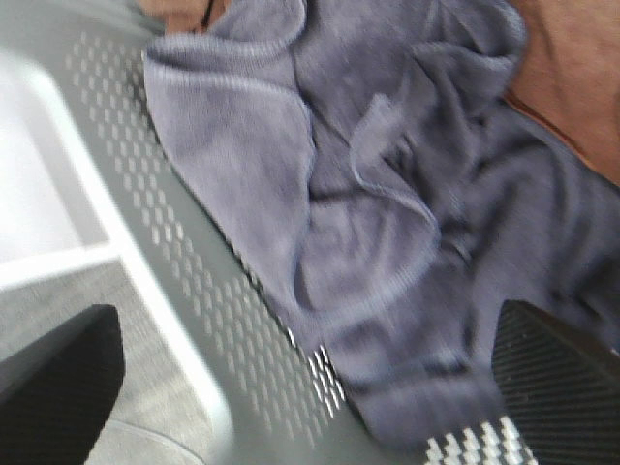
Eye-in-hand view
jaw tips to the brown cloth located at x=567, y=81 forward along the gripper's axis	0.142 m.
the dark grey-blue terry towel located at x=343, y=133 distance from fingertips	0.195 m.
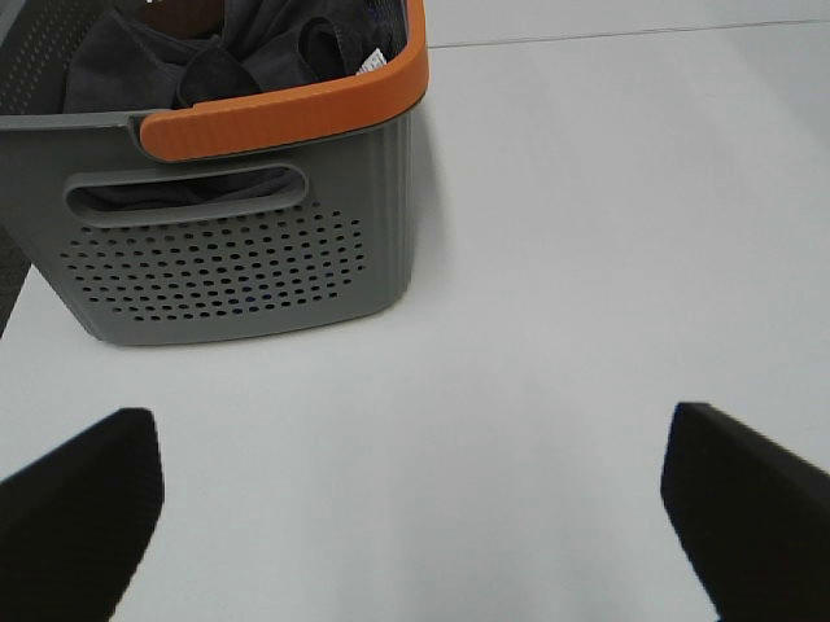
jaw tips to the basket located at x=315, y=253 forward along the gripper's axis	0.267 m.
